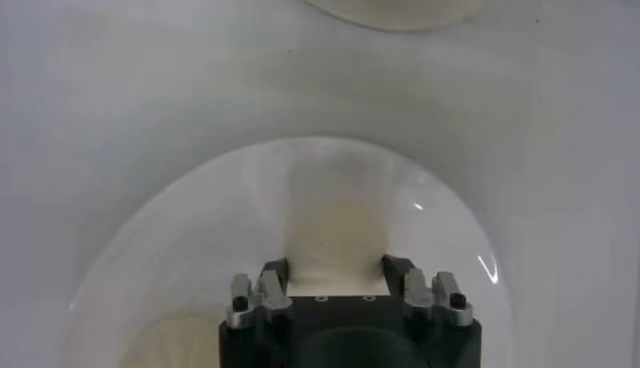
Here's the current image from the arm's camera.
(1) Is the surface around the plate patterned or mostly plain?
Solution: It is mostly plain, with a few tiny dark specks.
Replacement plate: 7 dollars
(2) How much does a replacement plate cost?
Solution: 7 dollars
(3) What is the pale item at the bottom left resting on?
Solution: A white plate
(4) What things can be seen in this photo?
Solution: A black and silver gripper, a white plate, pale cream-coloured items, and part of another pale round object at the top edge.
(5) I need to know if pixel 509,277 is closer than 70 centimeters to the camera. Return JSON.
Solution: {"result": true}
